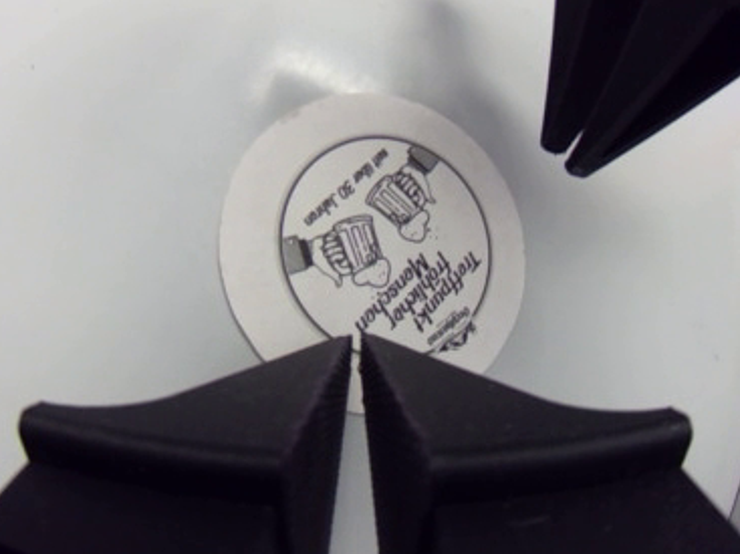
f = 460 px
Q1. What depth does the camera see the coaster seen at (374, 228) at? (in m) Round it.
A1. 0.14 meters.

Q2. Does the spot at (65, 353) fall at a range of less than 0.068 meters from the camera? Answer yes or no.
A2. No.

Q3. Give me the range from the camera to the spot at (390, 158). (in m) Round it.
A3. 0.14 meters.

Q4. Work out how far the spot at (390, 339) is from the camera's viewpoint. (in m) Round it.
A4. 0.14 meters.

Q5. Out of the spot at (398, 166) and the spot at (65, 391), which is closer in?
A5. The spot at (65, 391).

